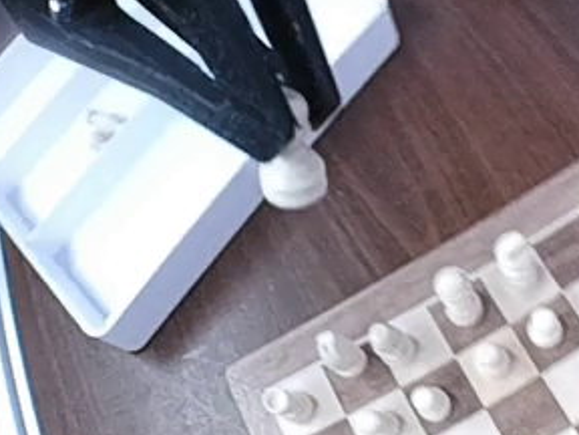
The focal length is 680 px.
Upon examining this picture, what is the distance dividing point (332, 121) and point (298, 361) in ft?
0.520

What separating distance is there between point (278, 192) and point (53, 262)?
338 millimetres

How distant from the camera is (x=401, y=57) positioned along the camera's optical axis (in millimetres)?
432

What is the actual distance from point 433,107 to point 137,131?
0.201 m

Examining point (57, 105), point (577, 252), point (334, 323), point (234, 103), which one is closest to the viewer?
point (234, 103)

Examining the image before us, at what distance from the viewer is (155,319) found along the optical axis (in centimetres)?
40.7

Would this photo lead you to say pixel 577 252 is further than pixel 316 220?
No

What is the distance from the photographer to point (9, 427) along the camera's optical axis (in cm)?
42.5

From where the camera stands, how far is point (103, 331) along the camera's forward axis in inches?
14.98

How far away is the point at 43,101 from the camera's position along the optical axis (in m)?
0.533

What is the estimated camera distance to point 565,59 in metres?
0.388

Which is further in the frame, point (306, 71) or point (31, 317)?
point (31, 317)

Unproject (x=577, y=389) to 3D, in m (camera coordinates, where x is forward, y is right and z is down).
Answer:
(0.292, 0.132, 0.083)

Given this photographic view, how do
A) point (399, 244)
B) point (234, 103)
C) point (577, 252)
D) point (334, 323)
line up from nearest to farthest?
1. point (234, 103)
2. point (577, 252)
3. point (334, 323)
4. point (399, 244)

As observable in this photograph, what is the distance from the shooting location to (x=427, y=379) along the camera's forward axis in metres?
0.322

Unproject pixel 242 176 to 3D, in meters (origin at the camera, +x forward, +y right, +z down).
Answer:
(0.396, -0.027, -0.024)

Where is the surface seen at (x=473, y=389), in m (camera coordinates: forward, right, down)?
(0.311, 0.086, 0.083)

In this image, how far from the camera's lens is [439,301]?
1.099ft

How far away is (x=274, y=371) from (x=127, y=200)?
17.4 cm

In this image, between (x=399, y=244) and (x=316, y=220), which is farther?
(x=316, y=220)

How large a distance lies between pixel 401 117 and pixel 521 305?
14.8 centimetres

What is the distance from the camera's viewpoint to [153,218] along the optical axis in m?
0.444
